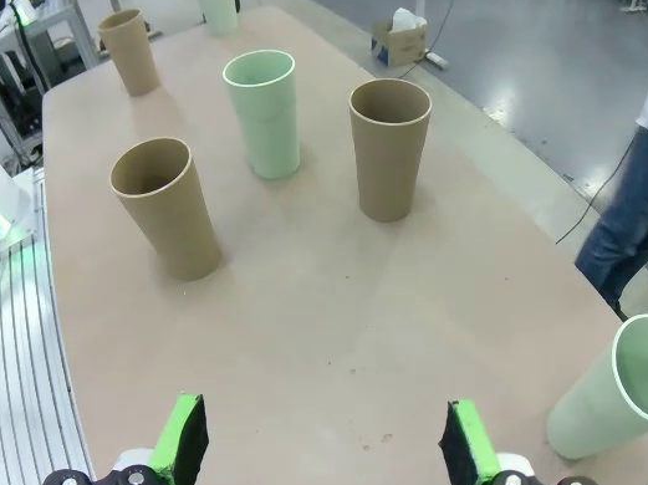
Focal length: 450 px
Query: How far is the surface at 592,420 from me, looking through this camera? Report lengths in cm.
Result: Approx. 29 centimeters
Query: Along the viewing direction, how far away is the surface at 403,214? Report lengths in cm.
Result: Approx. 55 centimeters
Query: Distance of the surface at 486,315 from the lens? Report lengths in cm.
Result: Approx. 47 centimeters
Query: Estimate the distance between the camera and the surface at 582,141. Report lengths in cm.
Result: Approx. 197 centimeters
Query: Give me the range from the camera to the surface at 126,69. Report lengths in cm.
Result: Approx. 74 centimeters
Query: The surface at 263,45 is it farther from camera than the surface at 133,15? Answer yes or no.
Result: Yes
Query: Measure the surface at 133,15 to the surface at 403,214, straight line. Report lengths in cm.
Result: Approx. 62 centimeters
